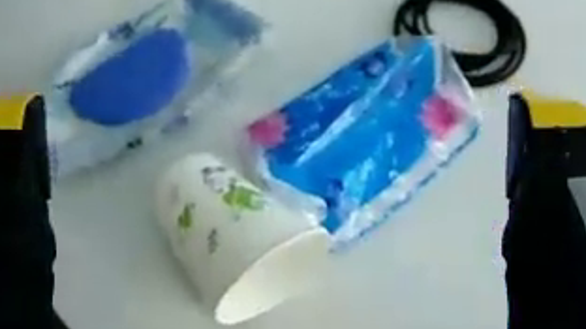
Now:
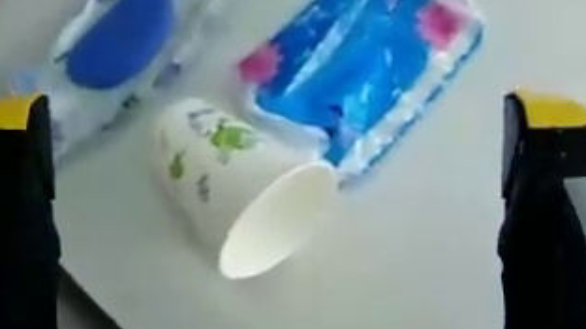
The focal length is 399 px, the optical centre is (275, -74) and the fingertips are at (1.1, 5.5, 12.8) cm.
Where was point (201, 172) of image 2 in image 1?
[211, 226]
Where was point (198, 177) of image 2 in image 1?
[208, 231]
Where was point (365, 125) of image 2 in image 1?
[361, 199]
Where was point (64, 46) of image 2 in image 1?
[70, 74]
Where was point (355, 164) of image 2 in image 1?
[347, 233]
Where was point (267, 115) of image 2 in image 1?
[275, 181]
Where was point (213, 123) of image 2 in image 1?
[225, 181]
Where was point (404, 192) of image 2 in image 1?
[392, 266]
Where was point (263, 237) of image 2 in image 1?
[259, 291]
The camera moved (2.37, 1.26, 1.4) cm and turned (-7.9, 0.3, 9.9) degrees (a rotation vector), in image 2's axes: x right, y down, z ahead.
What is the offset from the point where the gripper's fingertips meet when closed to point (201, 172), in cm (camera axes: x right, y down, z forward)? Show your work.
In image 1: (211, 226)
Lens distortion: too large to triangulate
Depth ≈ 14.0 cm
Right of the camera ≈ -3.0 cm
Down from the camera ≈ 10.2 cm
From the fingertips = (right, down, depth) − fingertips = (-3.0, 10.2, 14.0) − (1.1, 5.5, 12.8) = (-4.1, 4.7, 1.2) cm
Between the fingers? no
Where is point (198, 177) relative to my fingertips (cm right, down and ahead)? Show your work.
In image 1: (208, 231)
Lens distortion: too large to triangulate
Depth ≈ 13.9 cm
Right of the camera ≈ -3.2 cm
Down from the camera ≈ 10.4 cm
From the fingertips = (right, down, depth) − fingertips = (-3.2, 10.4, 13.9) − (1.1, 5.5, 12.8) = (-4.3, 4.9, 1.1) cm
Between the fingers? no
